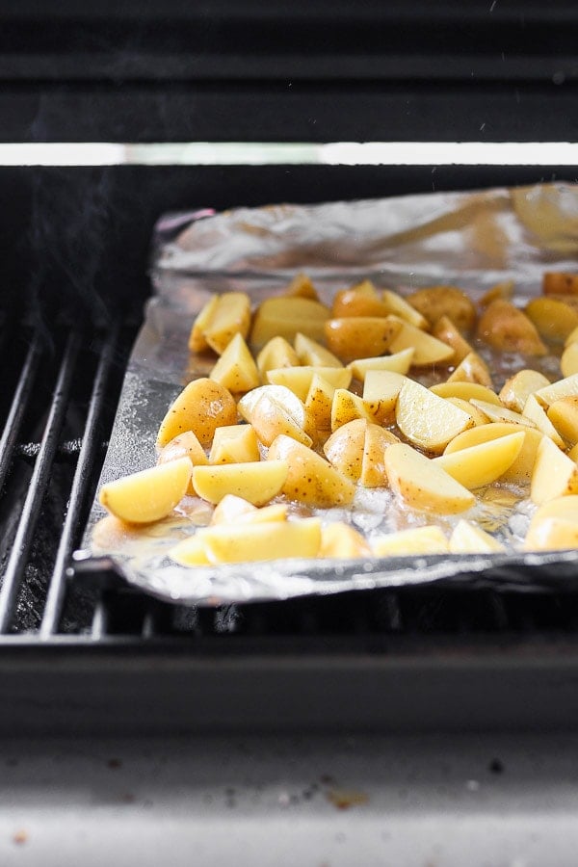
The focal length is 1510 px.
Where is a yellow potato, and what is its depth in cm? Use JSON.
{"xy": [262, 540], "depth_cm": 63.6}
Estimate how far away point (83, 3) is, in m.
0.700
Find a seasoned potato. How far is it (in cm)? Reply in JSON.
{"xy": [241, 481], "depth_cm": 69.4}
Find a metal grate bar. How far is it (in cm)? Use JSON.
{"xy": [80, 486], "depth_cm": 72.1}
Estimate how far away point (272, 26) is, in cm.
71.1
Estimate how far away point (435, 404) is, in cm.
75.7
